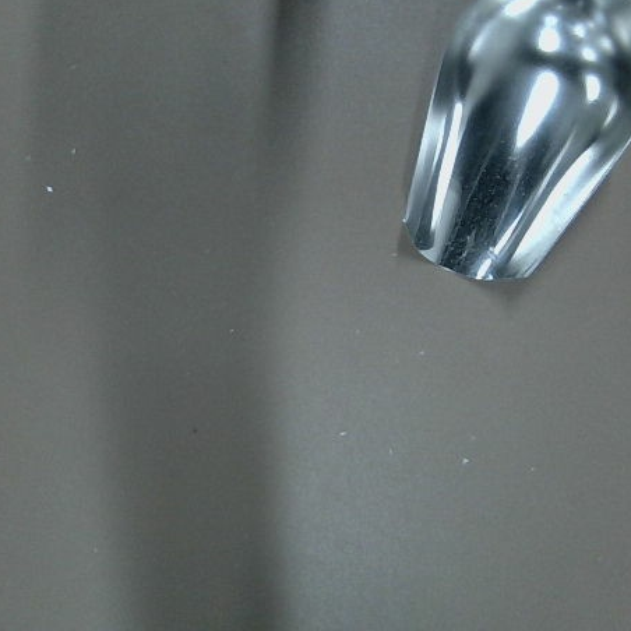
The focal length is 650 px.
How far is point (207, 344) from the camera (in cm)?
34.4
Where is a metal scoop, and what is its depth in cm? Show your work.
Location: (531, 115)
Endpoints: (440, 65), (608, 172)
Apparent size = √((608 − 440)² + (172 − 65)²) = 199 px
Actual size ≈ 9.8 cm
Distance from the camera = focal length × actual size ÷ apparent size = 650 × 9.8 ÷ 199 = 32.0 cm
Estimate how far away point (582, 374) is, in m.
0.34
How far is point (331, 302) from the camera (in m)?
0.34
